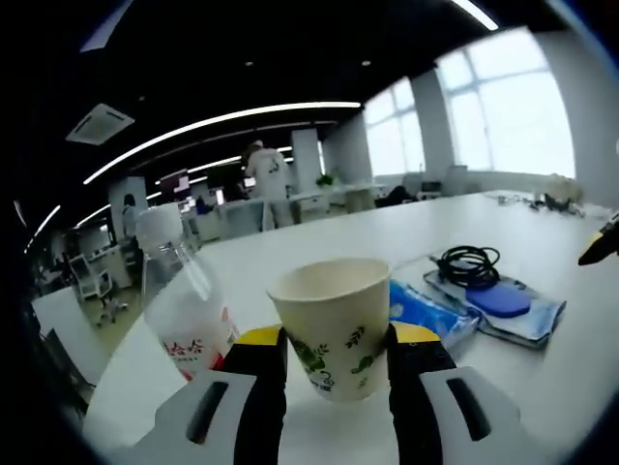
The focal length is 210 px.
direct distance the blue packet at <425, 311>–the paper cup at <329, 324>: 15.3 cm.
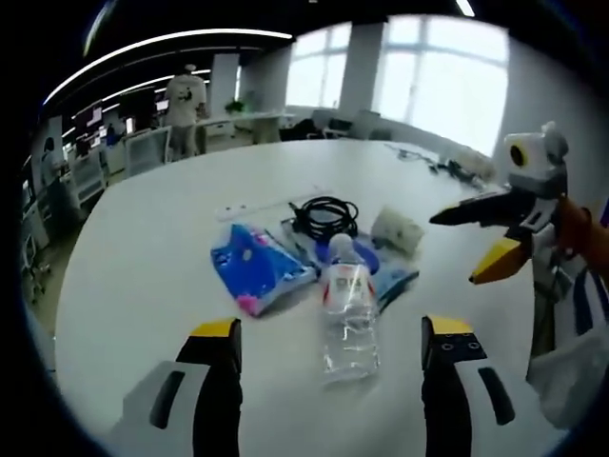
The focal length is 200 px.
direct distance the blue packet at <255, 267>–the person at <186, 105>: 241.5 cm.
